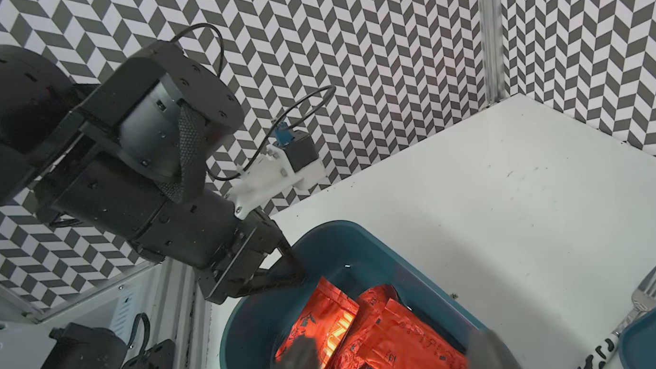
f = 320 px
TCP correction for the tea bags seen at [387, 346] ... right 15 mm, down 181 mm
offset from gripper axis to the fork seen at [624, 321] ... right 260 mm, down 198 mm
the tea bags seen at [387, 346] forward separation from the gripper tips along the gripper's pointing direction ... 124 mm
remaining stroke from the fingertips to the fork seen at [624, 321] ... 163 mm
